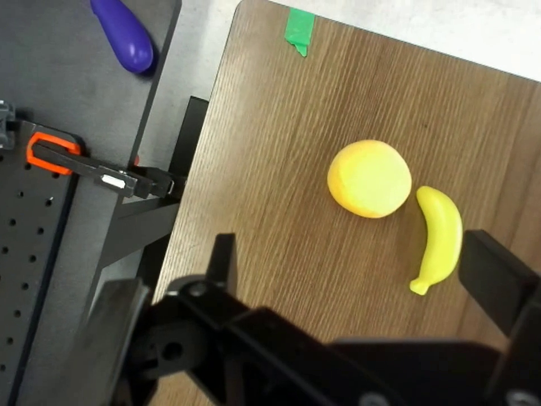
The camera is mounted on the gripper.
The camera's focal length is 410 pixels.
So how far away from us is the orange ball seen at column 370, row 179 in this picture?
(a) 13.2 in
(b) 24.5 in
a
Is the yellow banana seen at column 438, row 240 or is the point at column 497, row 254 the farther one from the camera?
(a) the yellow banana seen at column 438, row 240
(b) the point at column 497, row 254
a
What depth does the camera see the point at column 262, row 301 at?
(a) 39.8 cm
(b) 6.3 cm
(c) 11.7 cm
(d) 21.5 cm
a
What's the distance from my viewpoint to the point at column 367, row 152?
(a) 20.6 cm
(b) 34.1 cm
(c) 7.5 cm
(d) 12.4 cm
b
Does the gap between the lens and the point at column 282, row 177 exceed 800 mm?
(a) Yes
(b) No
b
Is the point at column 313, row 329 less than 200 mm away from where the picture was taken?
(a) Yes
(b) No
b
